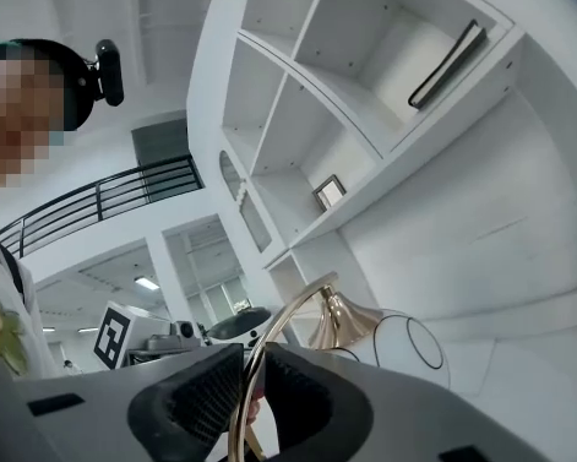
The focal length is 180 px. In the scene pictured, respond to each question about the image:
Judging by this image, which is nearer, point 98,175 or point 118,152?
point 98,175

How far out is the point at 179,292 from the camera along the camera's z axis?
178.1 cm

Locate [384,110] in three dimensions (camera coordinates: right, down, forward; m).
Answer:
(0.248, -0.305, 0.420)

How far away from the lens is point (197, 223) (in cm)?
234.0

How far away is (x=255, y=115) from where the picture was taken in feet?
2.68

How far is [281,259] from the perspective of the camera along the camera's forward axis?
2.327 ft

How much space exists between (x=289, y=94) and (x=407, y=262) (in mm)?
594

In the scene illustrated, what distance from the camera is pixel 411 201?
0.49 meters

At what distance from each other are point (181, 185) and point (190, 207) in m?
0.63

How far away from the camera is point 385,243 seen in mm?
597

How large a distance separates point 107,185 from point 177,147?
5.084 feet

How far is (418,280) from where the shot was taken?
20.50 inches

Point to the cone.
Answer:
(346, 322)

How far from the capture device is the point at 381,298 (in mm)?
654

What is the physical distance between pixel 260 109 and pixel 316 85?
55.7 centimetres

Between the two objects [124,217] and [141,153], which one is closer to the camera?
[124,217]

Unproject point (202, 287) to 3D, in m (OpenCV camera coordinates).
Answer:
(-1.993, 1.310, 3.887)

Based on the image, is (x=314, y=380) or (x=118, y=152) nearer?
(x=314, y=380)
